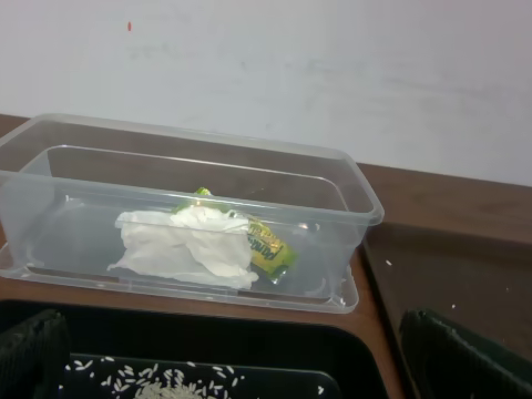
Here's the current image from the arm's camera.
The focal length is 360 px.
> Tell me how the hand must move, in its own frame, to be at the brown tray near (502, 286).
Right 28.5 centimeters / down 17.6 centimeters / forward 22.9 centimeters.
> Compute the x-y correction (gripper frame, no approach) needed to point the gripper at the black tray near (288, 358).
Right 4.1 centimeters / down 14.8 centimeters.
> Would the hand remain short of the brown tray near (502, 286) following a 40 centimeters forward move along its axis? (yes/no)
No.
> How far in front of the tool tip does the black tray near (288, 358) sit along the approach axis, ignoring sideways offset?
11.5 centimeters.
